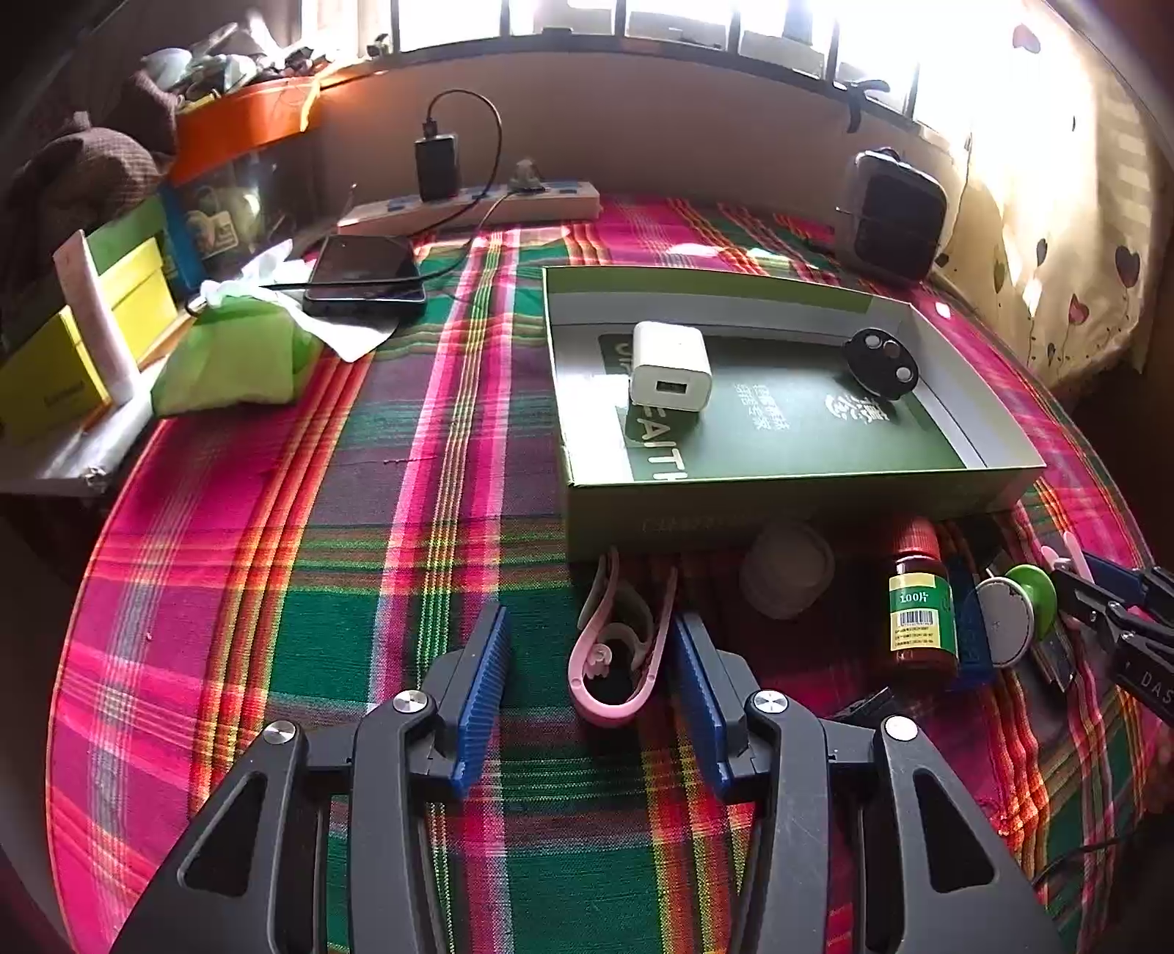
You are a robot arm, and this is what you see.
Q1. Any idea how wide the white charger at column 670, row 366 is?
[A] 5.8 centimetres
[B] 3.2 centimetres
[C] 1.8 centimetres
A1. B

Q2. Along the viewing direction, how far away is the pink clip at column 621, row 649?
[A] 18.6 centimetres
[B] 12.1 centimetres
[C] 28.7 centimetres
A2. B

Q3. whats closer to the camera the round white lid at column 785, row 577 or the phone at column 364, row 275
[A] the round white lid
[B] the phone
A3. A

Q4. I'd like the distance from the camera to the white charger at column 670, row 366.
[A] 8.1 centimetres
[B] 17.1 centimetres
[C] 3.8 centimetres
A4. B

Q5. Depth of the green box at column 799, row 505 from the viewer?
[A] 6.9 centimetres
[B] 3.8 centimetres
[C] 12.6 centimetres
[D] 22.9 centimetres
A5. C

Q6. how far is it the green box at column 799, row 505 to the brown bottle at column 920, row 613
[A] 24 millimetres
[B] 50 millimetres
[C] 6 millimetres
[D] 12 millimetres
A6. B

